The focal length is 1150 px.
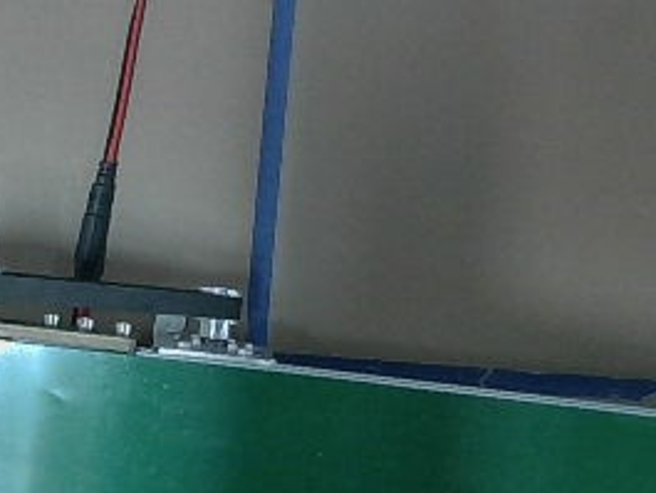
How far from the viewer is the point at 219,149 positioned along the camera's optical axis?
0.517 metres

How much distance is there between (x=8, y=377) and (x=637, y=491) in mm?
252

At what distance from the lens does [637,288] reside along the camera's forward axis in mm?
541

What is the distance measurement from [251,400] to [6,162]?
16.1 centimetres

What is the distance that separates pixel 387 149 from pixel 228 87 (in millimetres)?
76

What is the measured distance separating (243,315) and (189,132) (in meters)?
0.086

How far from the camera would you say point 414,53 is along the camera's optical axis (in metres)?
0.527

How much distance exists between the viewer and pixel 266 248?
1.707 ft

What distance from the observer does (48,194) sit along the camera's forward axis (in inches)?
20.00

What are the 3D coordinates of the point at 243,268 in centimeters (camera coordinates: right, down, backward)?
(-3.8, 1.0, -51.9)

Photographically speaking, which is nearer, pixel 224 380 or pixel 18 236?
pixel 224 380

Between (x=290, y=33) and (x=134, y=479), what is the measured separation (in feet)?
0.689

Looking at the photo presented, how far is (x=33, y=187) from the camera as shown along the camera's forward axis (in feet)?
1.664

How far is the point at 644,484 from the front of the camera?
466mm

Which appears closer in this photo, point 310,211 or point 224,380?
point 224,380

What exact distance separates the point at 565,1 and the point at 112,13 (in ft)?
0.660

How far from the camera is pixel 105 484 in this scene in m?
0.440

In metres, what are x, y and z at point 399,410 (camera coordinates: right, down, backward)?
(0.028, 0.064, -0.454)

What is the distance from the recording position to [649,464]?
46.6cm

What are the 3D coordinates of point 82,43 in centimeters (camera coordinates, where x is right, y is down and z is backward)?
(-10.9, -9.0, -50.9)
